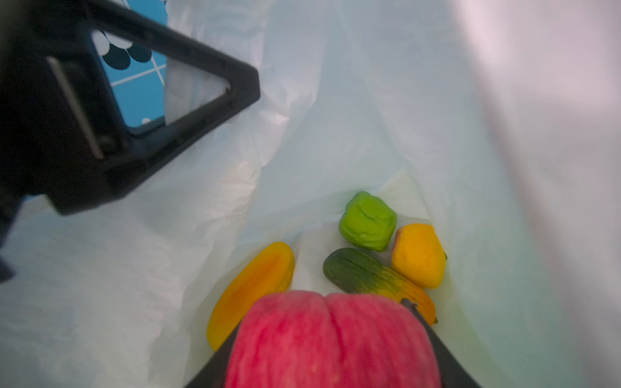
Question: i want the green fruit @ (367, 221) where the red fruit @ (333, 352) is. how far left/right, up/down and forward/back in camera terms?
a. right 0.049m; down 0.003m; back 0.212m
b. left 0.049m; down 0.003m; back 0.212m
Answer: b

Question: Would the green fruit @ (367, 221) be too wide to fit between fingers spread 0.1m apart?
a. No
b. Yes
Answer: a

